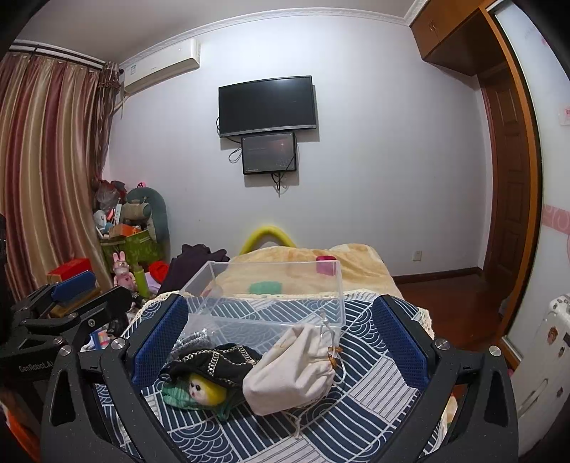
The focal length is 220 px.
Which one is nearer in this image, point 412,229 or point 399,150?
point 399,150

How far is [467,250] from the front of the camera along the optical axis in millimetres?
1558

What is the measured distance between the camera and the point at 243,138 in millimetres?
1493

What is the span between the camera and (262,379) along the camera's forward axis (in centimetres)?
17.1

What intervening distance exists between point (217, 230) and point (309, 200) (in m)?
0.786

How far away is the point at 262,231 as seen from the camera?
171.1cm

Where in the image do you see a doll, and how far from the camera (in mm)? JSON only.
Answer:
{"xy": [200, 378], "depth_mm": 194}

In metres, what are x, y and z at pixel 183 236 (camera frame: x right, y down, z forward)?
(-0.842, -0.001, 1.823)

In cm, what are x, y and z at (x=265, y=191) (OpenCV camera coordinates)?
(-9.9, -34.4, 164.9)

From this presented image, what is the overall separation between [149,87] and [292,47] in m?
1.376

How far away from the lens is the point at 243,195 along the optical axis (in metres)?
1.675

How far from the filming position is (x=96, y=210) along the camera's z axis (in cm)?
152.2

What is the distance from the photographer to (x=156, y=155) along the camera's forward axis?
1.653 meters

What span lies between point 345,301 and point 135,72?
245.9cm

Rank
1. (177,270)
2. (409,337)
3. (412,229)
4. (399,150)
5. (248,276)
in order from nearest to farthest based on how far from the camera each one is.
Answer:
(409,337), (248,276), (177,270), (399,150), (412,229)

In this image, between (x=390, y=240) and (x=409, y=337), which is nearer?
(x=409, y=337)

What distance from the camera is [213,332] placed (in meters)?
0.278

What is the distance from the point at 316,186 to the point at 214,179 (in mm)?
798
